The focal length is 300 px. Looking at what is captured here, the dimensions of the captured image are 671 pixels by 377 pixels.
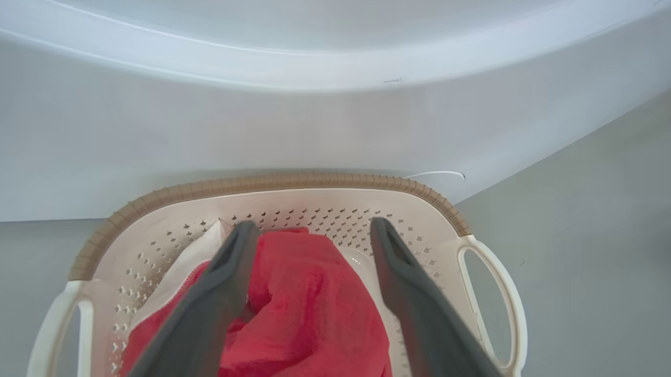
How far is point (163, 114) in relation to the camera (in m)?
0.180

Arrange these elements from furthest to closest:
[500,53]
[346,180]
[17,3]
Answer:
[346,180] > [500,53] > [17,3]

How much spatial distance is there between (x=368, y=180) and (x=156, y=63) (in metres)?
0.175

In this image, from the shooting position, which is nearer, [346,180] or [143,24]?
[143,24]

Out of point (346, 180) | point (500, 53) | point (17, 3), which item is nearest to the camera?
point (17, 3)

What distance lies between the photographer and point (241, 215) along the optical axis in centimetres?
26.1

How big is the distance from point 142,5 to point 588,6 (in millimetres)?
201

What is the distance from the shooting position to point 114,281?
0.197 m

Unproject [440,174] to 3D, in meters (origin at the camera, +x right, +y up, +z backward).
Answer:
(0.089, 0.012, -0.251)

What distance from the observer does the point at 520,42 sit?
0.489ft

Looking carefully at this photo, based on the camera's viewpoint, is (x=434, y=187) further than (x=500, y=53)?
Yes

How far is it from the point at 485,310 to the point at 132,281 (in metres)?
0.489

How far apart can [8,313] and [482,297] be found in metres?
0.600

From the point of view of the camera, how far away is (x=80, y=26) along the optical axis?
0.406 ft

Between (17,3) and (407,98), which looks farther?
(407,98)

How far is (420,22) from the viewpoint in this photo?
14.1cm

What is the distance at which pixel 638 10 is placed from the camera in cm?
12.9

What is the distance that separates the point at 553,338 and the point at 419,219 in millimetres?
436

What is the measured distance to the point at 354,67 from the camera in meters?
0.164

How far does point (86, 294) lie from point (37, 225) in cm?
18.1

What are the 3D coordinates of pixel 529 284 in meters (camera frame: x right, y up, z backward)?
(0.349, -0.172, -0.524)

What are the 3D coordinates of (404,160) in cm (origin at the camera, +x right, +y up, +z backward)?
(5.4, 2.1, -23.1)

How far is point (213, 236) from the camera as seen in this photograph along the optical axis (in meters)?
0.247
